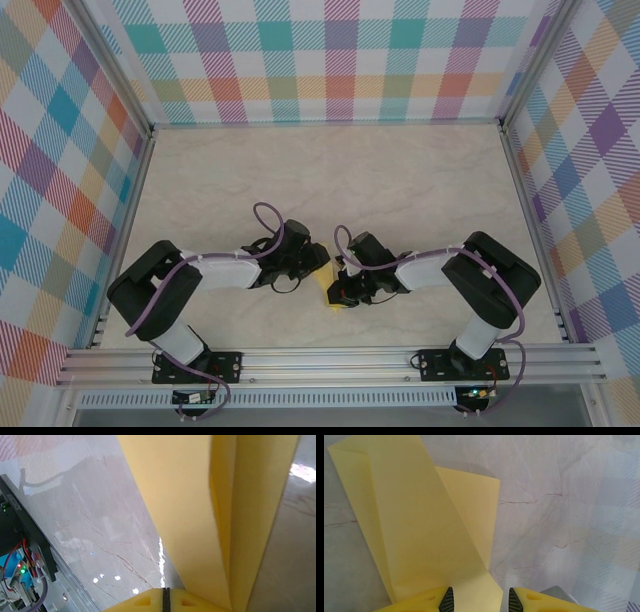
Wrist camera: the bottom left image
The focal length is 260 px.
Q: alignment move for the paper at pixel (173, 446)? Answer in a sentence.
A: For a straight-on approach to the paper at pixel (173, 446), shift the end effector 0.1 cm to the right and 5.8 cm up.
